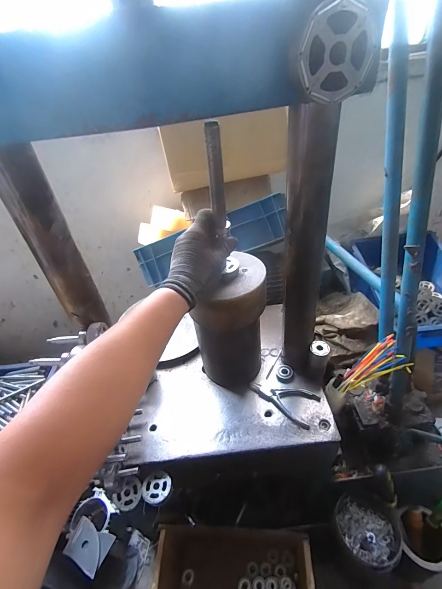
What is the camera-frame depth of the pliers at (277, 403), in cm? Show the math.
Opposite edges: (249, 385), (309, 429)
Physical size across the view ~ 15.0 cm
Size in pixels = sqrt((309 - 249)**2 + (429 - 385)**2) = 74 px
Focal length ~ 290 px
Distance from the camera = focal length * physical size / size in pixels = 290 * 15.0 / 74 = 58.8 cm
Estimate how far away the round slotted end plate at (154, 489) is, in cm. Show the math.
Opposite edges: (156, 472), (156, 506)
Physical size across the view ~ 6.1 cm
Size in pixels = 506 - 472 = 34 px
Distance from the camera = focal length * physical size / size in pixels = 290 * 6.1 / 34 = 52.0 cm
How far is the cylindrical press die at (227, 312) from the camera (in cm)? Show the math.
Opposite edges: (235, 251), (223, 387)
Physical size across the view ~ 27.2 cm
Size in pixels = sqrt((235 - 223)**2 + (387 - 251)**2) = 137 px
Distance from the camera = focal length * physical size / size in pixels = 290 * 27.2 / 137 = 57.6 cm
